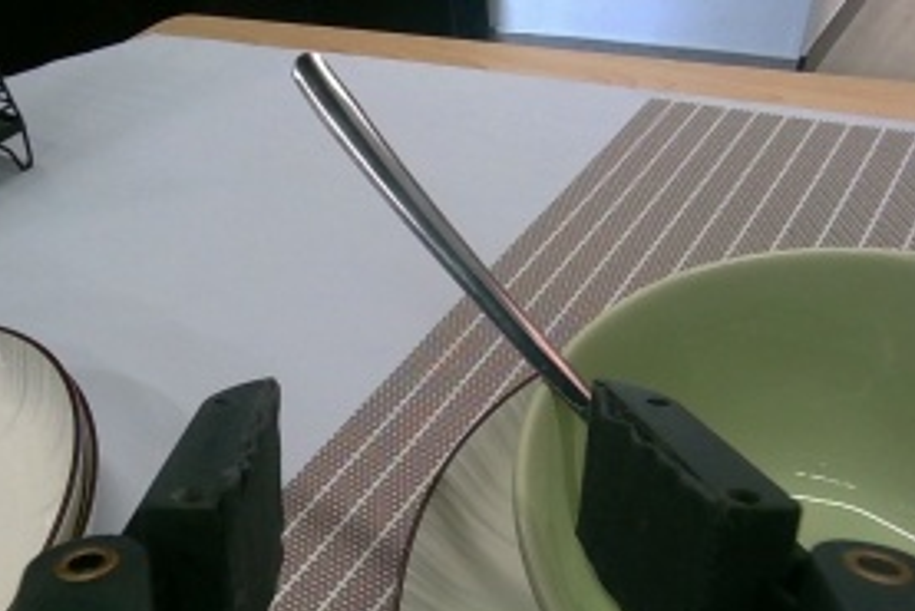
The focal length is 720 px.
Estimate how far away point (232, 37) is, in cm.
56.0
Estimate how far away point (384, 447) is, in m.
0.233
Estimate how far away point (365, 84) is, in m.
0.430
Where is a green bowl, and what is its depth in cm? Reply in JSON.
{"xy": [830, 381], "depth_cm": 16.1}
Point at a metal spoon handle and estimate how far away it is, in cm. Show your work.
Location: (417, 206)
Opposite edges: (298, 57), (570, 402)
Size in pixels = √((570 - 298)² + (402 - 57)²) = 439 px
True size ≈ 8.4 cm
Distance from the camera = focal length · true size / size in pixels = 720 · 8.4 / 439 = 13.8 cm
